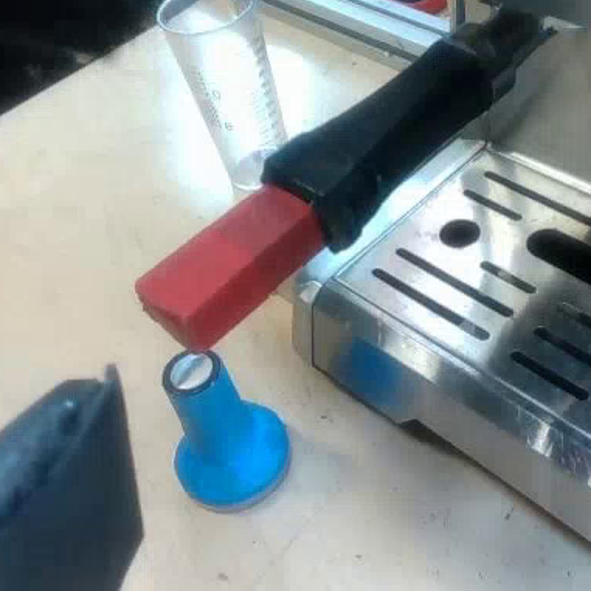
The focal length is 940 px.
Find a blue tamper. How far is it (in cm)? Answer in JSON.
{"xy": [225, 444], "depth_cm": 39.9}
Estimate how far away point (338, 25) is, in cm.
68.5
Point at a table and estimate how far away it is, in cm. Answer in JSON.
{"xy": [20, 235], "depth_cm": 58.4}
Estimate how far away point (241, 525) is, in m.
0.410
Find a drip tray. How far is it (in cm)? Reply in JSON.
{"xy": [532, 297], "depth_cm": 40.0}
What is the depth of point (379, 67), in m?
0.654
